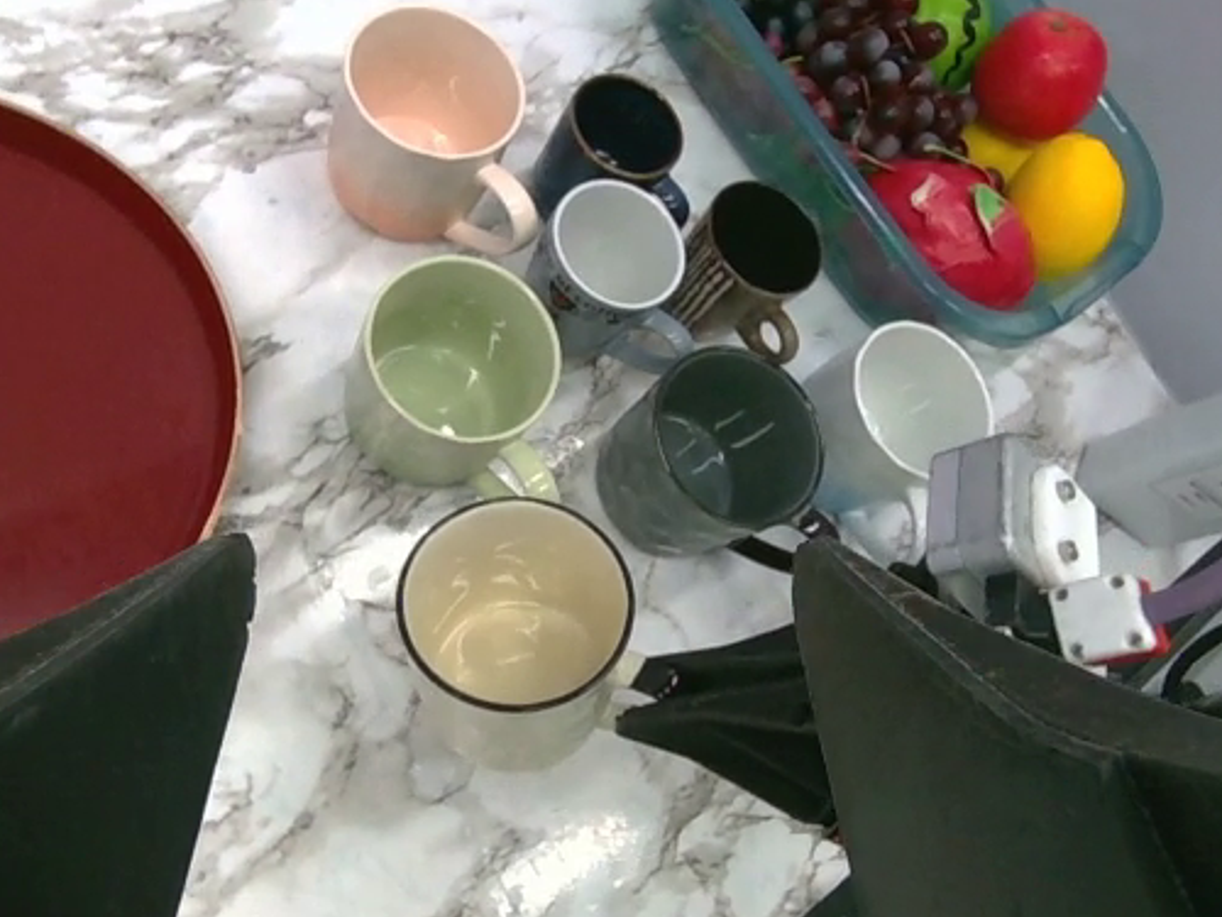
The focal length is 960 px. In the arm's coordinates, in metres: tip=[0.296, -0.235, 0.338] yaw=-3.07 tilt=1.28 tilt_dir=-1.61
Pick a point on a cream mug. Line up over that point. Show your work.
Cream mug: at (514, 588)
Where the gripper would land: (307, 731)
Offset right in the image: about 0.069 m
Offset up in the image: about 0.052 m
Image right, in the arm's axes = (cos(yaw), sin(yaw)) = (cos(-3.07), sin(-3.07)) = (-0.997, -0.072)
Image up, in the arm's axes = (-sin(yaw), cos(yaw)) = (0.072, -0.997)
Move = offset right * image right + offset up * image up = 0.069 * (-0.997, -0.072) + 0.052 * (0.072, -0.997) = (-0.065, -0.057) m
Goal = tip + move = (0.296, -0.235) + (-0.065, -0.057) = (0.231, -0.292) m
Length of the move = sqrt((-0.065)^2 + (-0.057)^2) = 0.086 m
Lined up before moving (within 0.02 m)? 0.086 >= 0.02, so no
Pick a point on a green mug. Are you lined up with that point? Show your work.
Green mug: at (453, 368)
Where the gripper would land: (307, 731)
Offset right in the image: about 0.055 m
Offset up in the image: about 0.184 m
Image right, in the arm's axes = (cos(yaw), sin(yaw)) = (cos(-3.07), sin(-3.07)) = (-0.997, -0.072)
Image up, in the arm's axes = (-sin(yaw), cos(yaw)) = (0.072, -0.997)
Move = offset right * image right + offset up * image up = 0.055 * (-0.997, -0.072) + 0.184 * (0.072, -0.997) = (-0.042, -0.187) m
Goal = tip + move = (0.296, -0.235) + (-0.042, -0.187) = (0.254, -0.422) m
Length of the move = sqrt((-0.042)^2 + (-0.187)^2) = 0.192 m
Lined up (within 0.02 m)? 0.192 >= 0.02, so no
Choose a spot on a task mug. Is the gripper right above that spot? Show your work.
Task mug: at (426, 116)
Where the gripper would land: (307, 731)
Offset right in the image: about 0.025 m
Offset up in the image: about 0.310 m
Image right, in the arm's axes = (cos(yaw), sin(yaw)) = (cos(-3.07), sin(-3.07)) = (-0.997, -0.072)
Image up, in the arm's axes = (-sin(yaw), cos(yaw)) = (0.072, -0.997)
Move = offset right * image right + offset up * image up = 0.025 * (-0.997, -0.072) + 0.310 * (0.072, -0.997) = (-0.003, -0.311) m
Goal = tip + move = (0.296, -0.235) + (-0.003, -0.311) = (0.293, -0.546) m
Length of the move = sqrt((-0.003)^2 + (-0.311)^2) = 0.311 m
Lined up (within 0.02 m)? 0.311 >= 0.02, so no
